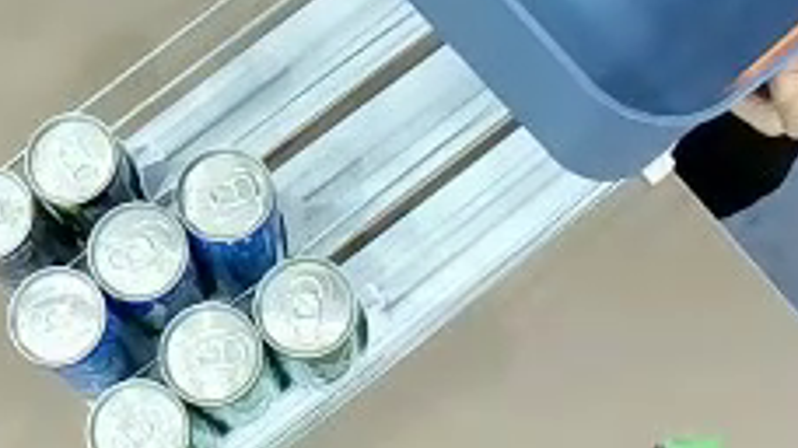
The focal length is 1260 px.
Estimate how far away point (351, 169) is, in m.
0.785
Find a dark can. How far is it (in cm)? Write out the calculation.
Location: (138, 243)
Edges: (109, 296), (184, 227)
Apparent span = sqrt((184 - 109)^2 + (296 - 227)^2) = 102 px
Actual span ≈ 5.2 cm
Depth = focal length * actual span / apparent span = 1260 * 5.2 / 102 = 64.2 cm
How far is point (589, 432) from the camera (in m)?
0.723
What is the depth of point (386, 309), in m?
0.754
